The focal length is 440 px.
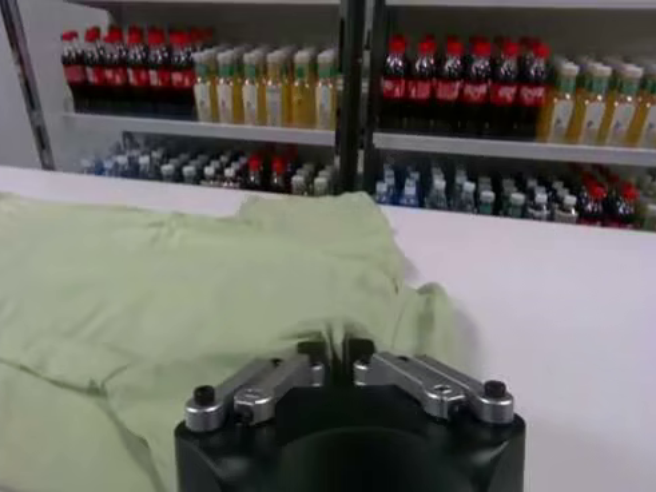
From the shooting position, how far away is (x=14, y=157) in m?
2.237

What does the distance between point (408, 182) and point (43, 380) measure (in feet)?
3.816

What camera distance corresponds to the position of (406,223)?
51.5 centimetres

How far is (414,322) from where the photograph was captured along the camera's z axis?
0.344 m

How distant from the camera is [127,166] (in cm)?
141.1

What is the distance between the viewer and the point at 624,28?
1306 millimetres

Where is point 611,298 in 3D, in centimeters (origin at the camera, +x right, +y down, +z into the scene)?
(25.0, 4.7, 38.9)

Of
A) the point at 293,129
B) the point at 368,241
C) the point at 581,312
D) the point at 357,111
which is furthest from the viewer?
the point at 293,129

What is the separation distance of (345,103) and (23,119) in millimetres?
1854

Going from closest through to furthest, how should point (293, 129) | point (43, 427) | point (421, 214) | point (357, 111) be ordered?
point (43, 427) → point (421, 214) → point (357, 111) → point (293, 129)

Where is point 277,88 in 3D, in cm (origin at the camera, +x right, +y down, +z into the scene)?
(-14.2, -43.8, 123.9)

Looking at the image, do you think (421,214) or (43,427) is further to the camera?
(421,214)

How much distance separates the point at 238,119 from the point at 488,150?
0.708 m

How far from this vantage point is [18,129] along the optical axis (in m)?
2.162

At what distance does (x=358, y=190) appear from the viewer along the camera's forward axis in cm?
124.9

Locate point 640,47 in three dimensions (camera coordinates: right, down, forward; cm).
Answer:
(93.2, -59.1, 132.4)

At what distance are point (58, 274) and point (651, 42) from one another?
1636mm

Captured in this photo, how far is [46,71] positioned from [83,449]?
7.535ft

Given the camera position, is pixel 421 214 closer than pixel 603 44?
Yes

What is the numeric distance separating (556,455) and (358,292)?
187 mm

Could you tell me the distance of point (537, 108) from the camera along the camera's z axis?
45.38 inches

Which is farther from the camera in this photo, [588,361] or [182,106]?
[182,106]

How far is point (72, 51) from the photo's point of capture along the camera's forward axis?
131.4 centimetres
